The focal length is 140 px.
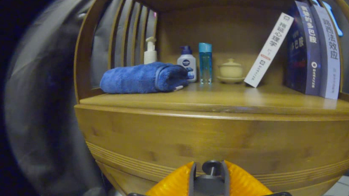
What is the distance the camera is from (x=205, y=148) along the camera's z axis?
139mm

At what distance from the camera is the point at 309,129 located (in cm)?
9.1

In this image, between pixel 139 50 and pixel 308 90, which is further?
pixel 139 50

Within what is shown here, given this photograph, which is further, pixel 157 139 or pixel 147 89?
pixel 147 89

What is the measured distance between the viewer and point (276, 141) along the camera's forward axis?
10.8cm

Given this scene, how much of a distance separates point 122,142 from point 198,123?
0.127 meters

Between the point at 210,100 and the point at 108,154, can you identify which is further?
the point at 108,154

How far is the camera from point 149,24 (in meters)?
0.480

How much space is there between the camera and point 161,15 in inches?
19.74

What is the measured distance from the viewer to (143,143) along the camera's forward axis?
172 millimetres

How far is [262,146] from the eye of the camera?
4.53 inches

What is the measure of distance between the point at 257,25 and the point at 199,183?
0.544 meters

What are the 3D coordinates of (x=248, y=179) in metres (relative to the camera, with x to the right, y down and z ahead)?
(0.057, 0.077, 0.082)

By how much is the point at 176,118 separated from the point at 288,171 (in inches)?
6.50

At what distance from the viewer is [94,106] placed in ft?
0.676

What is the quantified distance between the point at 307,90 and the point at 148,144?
0.299 m

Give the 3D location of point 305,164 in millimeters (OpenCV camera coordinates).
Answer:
(162, 97, 95)
